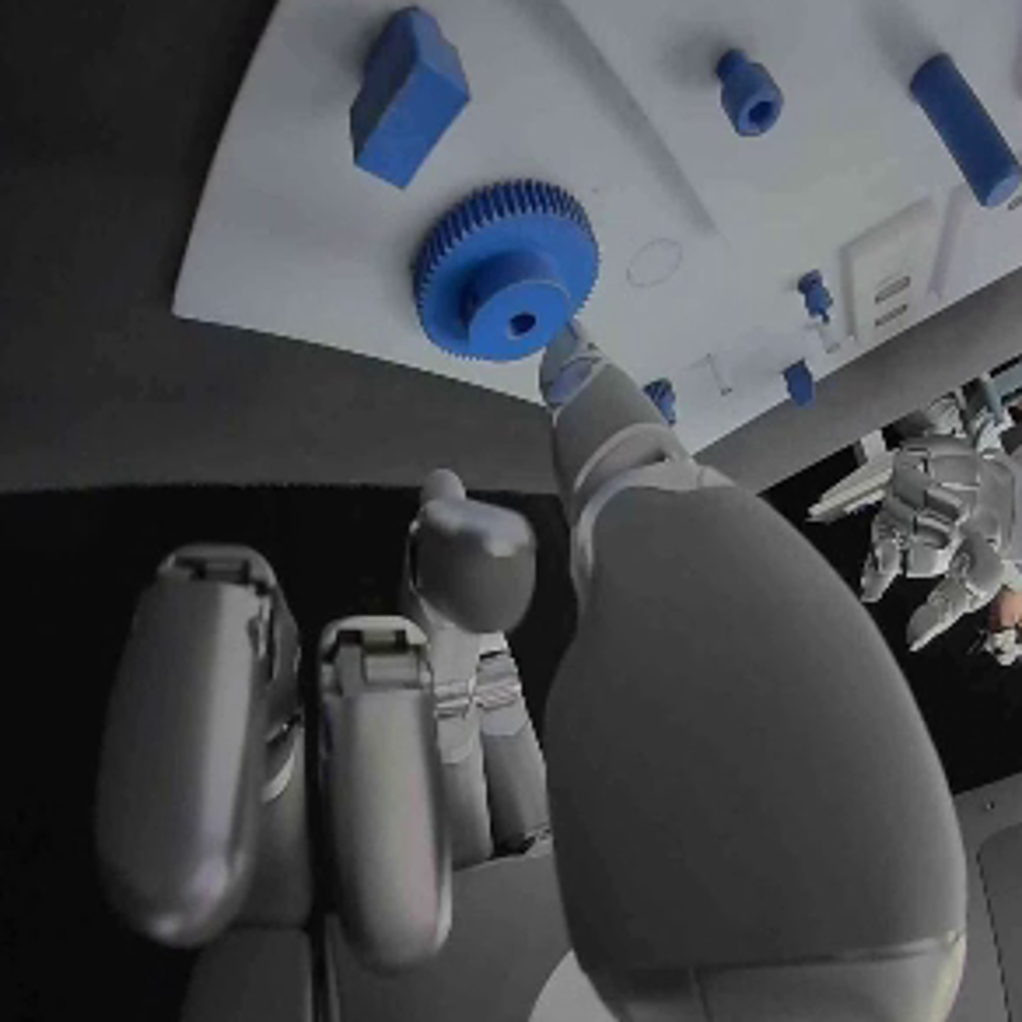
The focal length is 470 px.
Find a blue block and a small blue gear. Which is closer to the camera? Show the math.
Blue block: at (411, 96), depth: about 6.3 cm
Small blue gear: at (509, 264), depth: about 12.1 cm
Depths: 6.3 < 12.1
Closer: blue block
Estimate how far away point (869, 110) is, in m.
0.105
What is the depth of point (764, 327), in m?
0.236
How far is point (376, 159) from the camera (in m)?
0.070
